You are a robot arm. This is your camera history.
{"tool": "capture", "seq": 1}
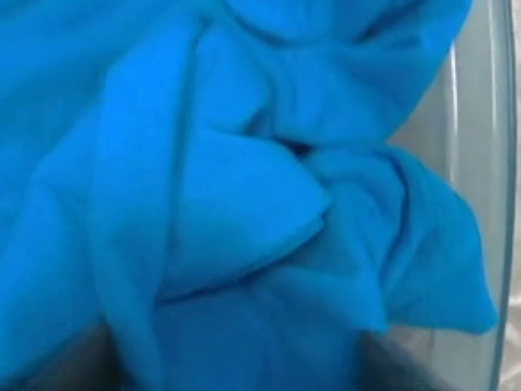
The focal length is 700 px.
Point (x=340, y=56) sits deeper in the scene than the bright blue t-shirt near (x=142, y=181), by 1.1 inches.
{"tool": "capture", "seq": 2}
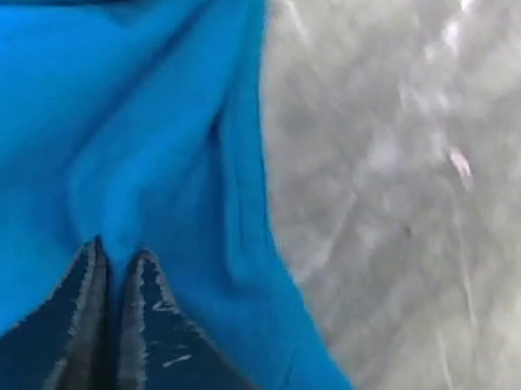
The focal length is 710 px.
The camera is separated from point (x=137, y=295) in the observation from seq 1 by 5.7 inches.
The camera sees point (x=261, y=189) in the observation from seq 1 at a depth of 6.1 inches.
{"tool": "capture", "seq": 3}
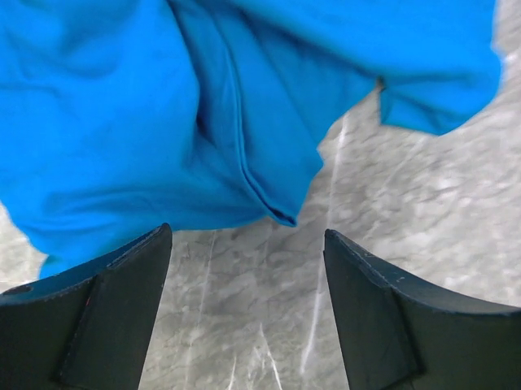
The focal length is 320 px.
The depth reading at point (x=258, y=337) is 8.3 inches.
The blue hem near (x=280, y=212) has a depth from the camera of 7.3 inches.
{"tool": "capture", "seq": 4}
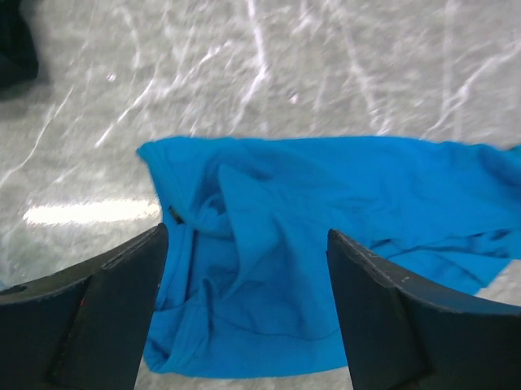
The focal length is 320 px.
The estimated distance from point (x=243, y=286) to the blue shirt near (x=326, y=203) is 4.5 inches.
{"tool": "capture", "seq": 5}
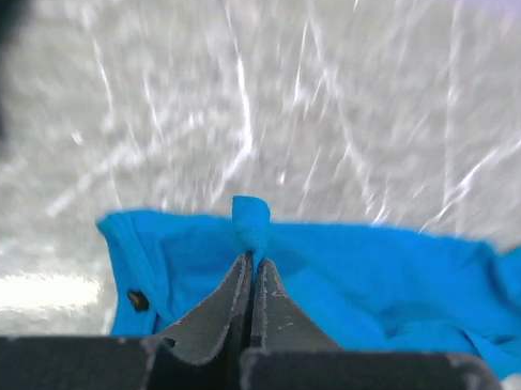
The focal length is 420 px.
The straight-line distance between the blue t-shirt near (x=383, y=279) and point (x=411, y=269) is 1.3 inches.
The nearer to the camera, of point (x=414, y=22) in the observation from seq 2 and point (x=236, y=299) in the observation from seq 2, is point (x=236, y=299) in the observation from seq 2.
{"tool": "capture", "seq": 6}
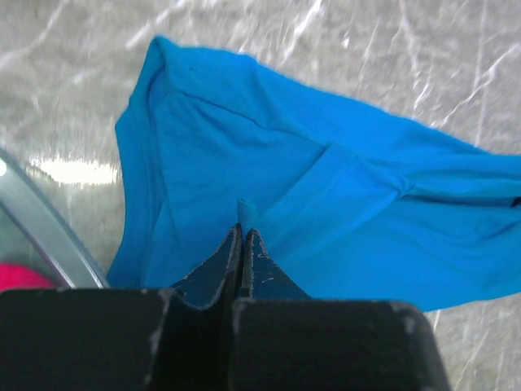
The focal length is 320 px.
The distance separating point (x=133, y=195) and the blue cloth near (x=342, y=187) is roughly 6.5 inches.
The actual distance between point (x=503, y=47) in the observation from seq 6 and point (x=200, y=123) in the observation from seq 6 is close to 16.9 inches.
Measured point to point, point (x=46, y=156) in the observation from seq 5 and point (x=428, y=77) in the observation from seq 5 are 16.8 inches apart.
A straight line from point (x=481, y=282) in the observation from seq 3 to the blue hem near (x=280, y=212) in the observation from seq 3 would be 7.5 inches long.
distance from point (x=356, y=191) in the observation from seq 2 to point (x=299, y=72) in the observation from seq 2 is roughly 1.2 inches
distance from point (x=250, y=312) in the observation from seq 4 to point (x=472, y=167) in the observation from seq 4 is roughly 11.7 inches
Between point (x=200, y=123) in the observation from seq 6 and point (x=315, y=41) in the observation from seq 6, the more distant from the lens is point (x=315, y=41) in the observation from seq 6.
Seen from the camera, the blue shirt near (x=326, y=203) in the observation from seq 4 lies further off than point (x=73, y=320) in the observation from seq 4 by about 9.4 inches.
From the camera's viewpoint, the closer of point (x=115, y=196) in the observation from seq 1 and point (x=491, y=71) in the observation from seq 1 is point (x=115, y=196) in the observation from seq 1.
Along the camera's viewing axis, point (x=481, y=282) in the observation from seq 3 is 10.0 inches out.
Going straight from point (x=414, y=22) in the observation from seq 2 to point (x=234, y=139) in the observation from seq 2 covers 2.2 inches.
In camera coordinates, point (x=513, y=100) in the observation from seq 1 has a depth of 9.9 inches.
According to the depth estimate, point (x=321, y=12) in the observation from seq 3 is 6.6 inches from the camera.
